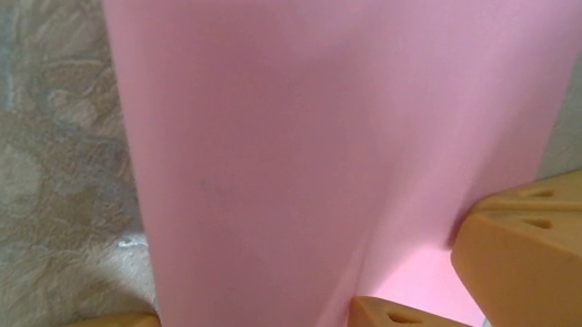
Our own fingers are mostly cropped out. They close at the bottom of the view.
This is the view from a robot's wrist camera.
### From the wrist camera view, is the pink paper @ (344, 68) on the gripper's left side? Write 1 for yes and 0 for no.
0

